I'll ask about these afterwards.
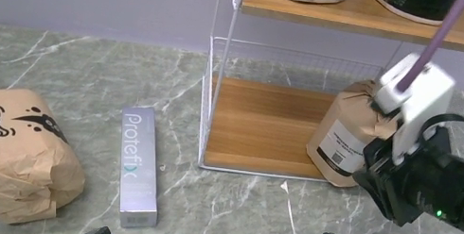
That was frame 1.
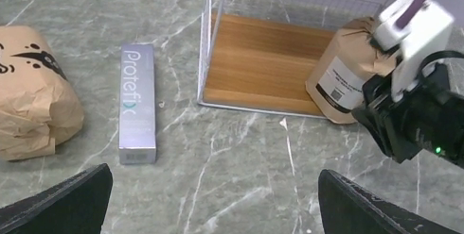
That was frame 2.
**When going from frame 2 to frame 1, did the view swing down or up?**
Up

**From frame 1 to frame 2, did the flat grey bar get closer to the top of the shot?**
Yes

